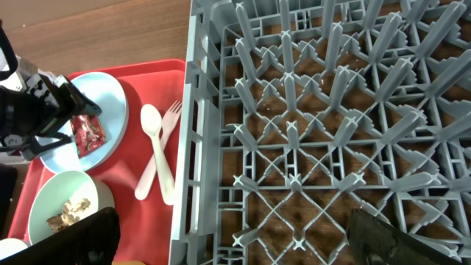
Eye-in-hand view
* **gripper-frame in-plane TCP move to the large grey plastic pegged rack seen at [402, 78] (millimeters; use signs: + is right and down):** (+166, -22)
* **the red tray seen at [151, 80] offset from the jaw tips along pointing direction (millimeters):** 335
* **jaw tips to the large grey plastic pegged rack forward along the tool axis (millimeters):** 163
